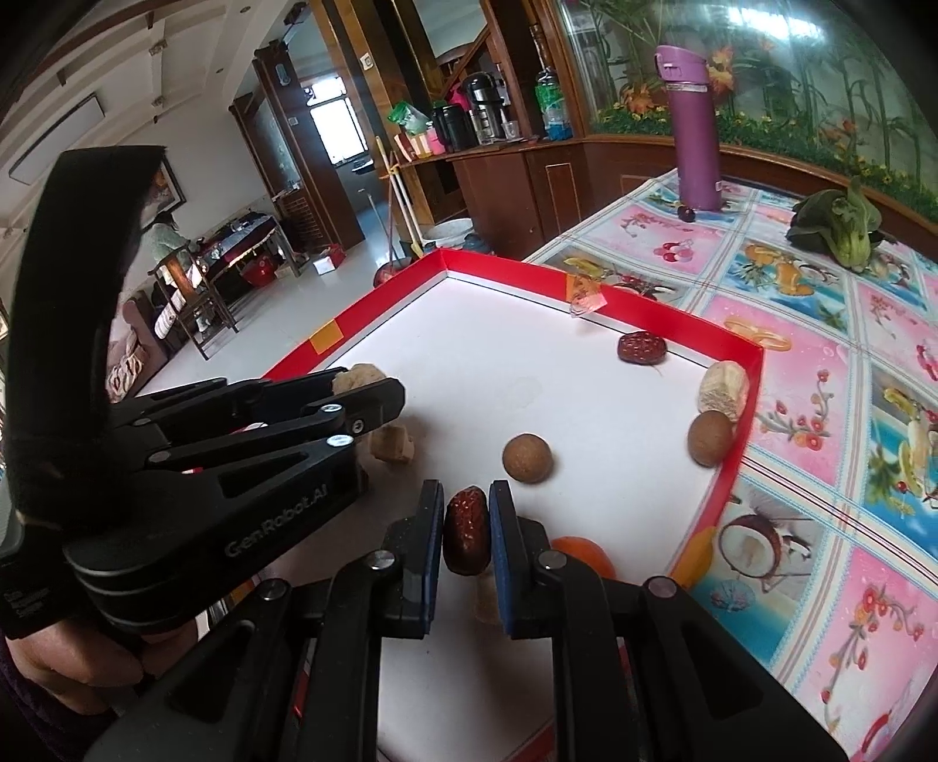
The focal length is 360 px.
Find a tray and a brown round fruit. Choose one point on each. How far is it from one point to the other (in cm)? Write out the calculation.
Tray: at (486, 350), depth ≈ 22.7 cm
Brown round fruit: at (526, 456), depth ≈ 14.5 cm
Offset in the image plane ≈ 5.4 cm
Depth offset = 22.7 − 14.5 = 8.2 cm
Straight-line distance = √(offset in the image plane² + depth offset²) = √(5.4² + 8.2²) = 9.8 cm
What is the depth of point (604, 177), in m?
1.12
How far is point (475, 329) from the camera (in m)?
0.24
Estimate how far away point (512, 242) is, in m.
1.53
